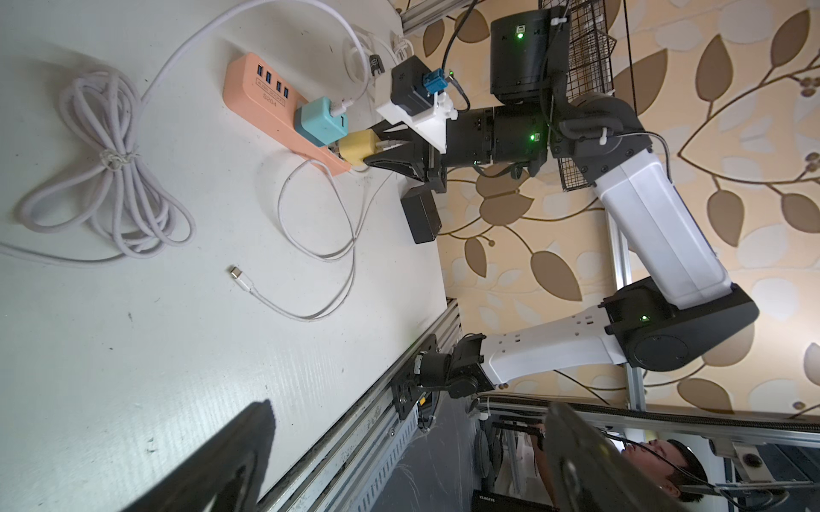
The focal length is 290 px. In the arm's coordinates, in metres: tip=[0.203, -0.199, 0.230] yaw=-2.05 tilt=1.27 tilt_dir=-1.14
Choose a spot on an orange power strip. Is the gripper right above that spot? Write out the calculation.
Orange power strip: at (257, 94)
Spot straight below the gripper: (111, 399)
Gap right in the image ≈ 0.018 m
Gap up in the image ≈ 0.253 m
Image right, in the arm's axes = (cos(yaw), sin(yaw)) = (cos(-2.05), sin(-2.05)) = (-0.461, -0.887)
Image up, in the arm's axes = (-sin(yaw), cos(yaw)) = (0.887, -0.461)
Move = gap right × image right + gap up × image up = 0.018 × (-0.461, -0.887) + 0.253 × (0.887, -0.461) = (0.216, -0.133) m
Target = tip + move = (0.203, -0.199) + (0.216, -0.133) = (0.419, -0.332) m
Distance to move = √(0.216² + (-0.133)²) = 0.254 m
Lined up (within 0.02 m)? 0.254 ≥ 0.02, so no
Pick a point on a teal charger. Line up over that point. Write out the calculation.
Teal charger: at (323, 129)
Spot straight below the gripper: (111, 399)
Gap right in the image ≈ 0.078 m
Gap up in the image ≈ 0.251 m
Image right, in the arm's axes = (cos(yaw), sin(yaw)) = (cos(-2.05), sin(-2.05)) = (-0.461, -0.887)
Image up, in the arm's axes = (-sin(yaw), cos(yaw)) = (0.887, -0.461)
Move = gap right × image right + gap up × image up = 0.078 × (-0.461, -0.887) + 0.251 × (0.887, -0.461) = (0.187, -0.185) m
Target = tip + move = (0.203, -0.199) + (0.187, -0.185) = (0.390, -0.384) m
Distance to move = √(0.187² + (-0.185)²) = 0.263 m
Lined up before the move (within 0.02 m)? 0.263 ≥ 0.02, so no
